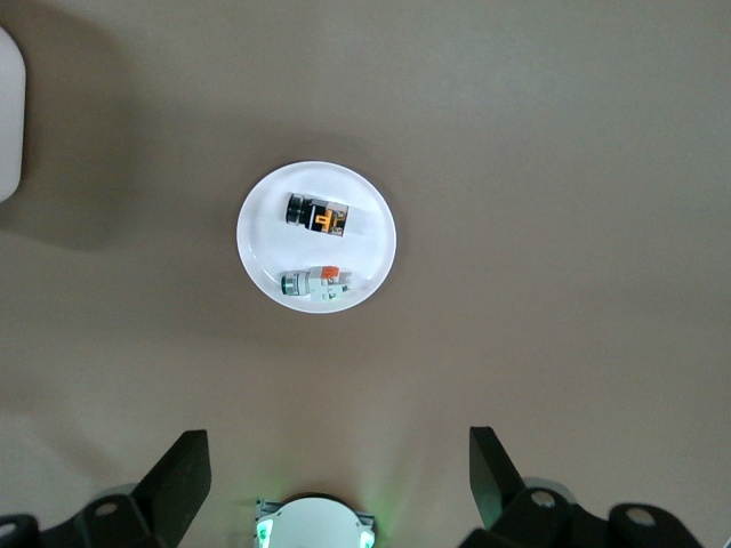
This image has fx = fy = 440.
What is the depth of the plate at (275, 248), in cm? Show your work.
Real span ≈ 18.5 cm
Opposite edges: (237, 237), (395, 237)
Span in the image = 395 − 237 = 158 px
Distance = focal length × real span ÷ span in the image = 440 × 18.5 ÷ 158 = 51.5 cm
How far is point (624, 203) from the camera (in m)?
0.51
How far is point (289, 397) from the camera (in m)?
0.62
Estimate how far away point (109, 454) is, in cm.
66.2
